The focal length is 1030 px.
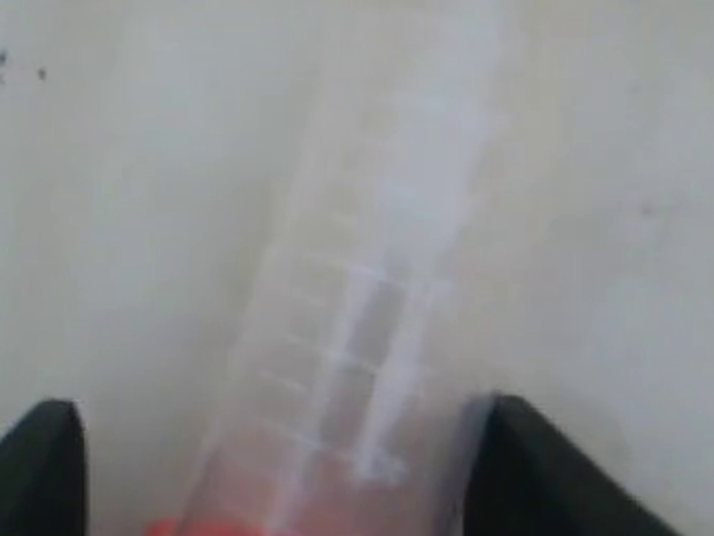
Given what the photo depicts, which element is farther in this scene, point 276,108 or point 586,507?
point 276,108

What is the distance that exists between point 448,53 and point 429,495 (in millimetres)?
58

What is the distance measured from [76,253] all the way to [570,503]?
7.6 cm

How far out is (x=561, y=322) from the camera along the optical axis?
5.49 inches

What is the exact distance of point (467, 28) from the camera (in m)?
0.140

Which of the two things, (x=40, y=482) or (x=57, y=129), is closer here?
(x=40, y=482)

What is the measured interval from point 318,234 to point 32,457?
0.053 metres

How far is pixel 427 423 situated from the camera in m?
0.136

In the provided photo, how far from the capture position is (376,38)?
0.464 feet

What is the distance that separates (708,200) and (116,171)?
0.080m

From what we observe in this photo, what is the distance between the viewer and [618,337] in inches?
5.49

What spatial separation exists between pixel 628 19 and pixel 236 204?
2.32 inches

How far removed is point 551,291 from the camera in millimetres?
140

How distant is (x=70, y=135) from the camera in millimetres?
140

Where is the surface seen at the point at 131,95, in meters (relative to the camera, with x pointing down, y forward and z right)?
(-0.024, 0.142, -0.032)

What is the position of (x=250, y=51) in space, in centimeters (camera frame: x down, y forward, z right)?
(-3.0, 14.3, -1.5)

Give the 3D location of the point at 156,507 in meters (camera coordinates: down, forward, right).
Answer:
(0.031, 0.136, -0.026)

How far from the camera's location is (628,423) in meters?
0.139

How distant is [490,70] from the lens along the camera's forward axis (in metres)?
0.140

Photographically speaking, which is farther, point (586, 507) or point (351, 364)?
point (351, 364)
